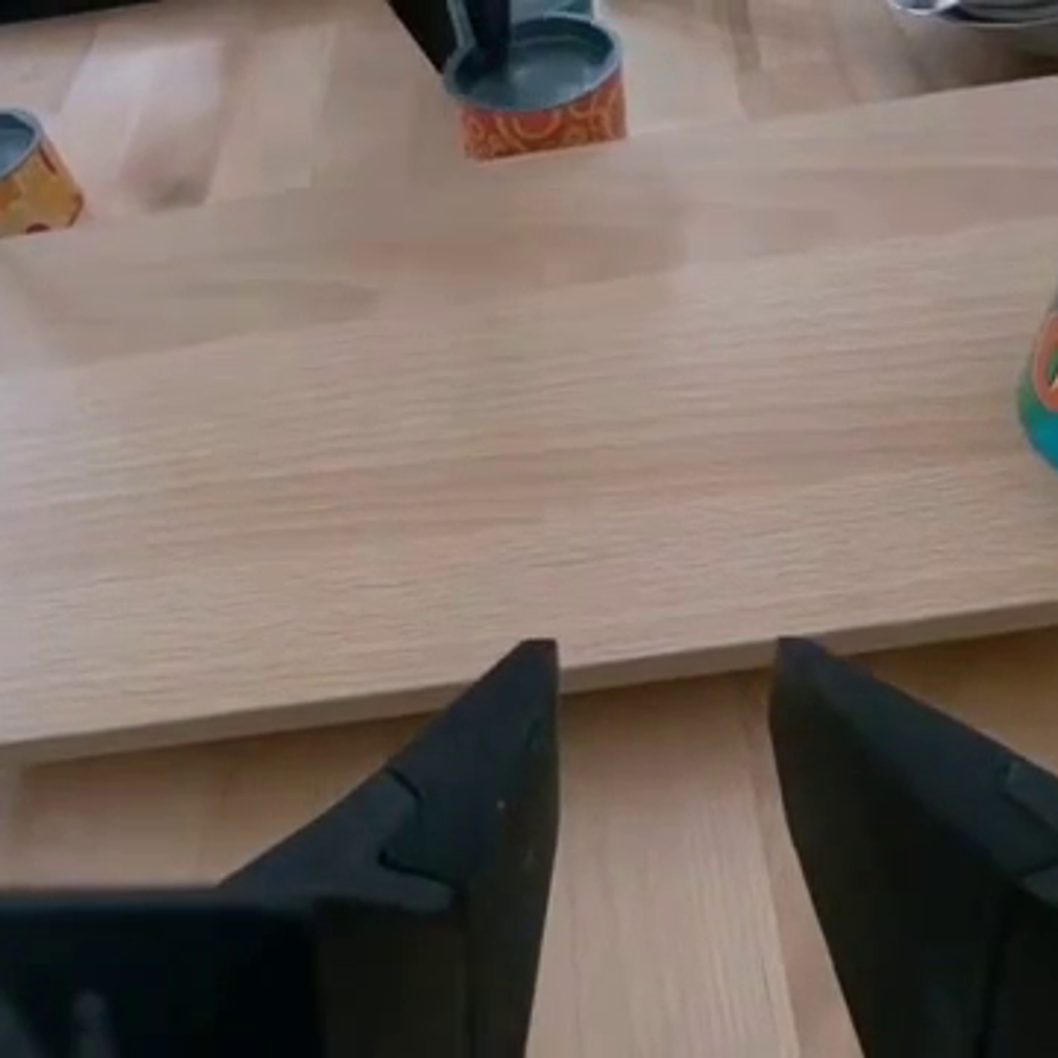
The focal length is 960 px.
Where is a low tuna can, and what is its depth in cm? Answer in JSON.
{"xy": [542, 104], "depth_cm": 33.1}
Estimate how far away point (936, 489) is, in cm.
23.1
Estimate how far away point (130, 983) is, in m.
0.034
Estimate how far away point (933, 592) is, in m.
0.215
